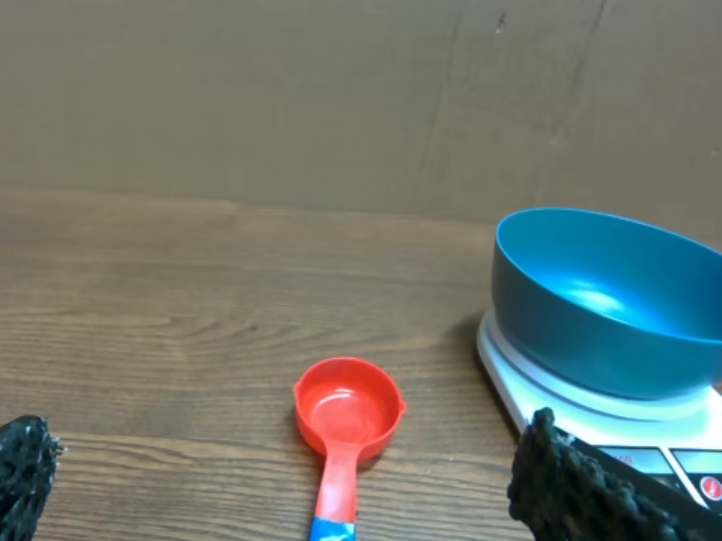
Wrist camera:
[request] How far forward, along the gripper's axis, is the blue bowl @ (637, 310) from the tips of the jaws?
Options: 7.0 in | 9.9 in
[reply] 9.9 in
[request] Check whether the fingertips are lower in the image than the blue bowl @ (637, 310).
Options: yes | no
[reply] yes
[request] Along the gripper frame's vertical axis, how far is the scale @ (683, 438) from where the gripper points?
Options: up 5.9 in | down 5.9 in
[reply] down 5.9 in
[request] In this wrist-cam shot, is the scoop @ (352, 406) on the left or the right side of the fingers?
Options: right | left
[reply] right
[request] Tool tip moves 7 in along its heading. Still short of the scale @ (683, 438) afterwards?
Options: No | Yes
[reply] No
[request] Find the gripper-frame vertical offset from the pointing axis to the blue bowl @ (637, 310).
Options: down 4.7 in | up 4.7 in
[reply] down 4.7 in
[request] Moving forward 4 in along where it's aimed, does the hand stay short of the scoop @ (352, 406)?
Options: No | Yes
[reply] Yes
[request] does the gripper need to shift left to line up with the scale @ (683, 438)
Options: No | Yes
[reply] No
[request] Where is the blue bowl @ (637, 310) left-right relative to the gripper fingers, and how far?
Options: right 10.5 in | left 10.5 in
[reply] right 10.5 in
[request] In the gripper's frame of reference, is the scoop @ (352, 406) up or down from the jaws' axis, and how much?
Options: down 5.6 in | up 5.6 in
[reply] down 5.6 in
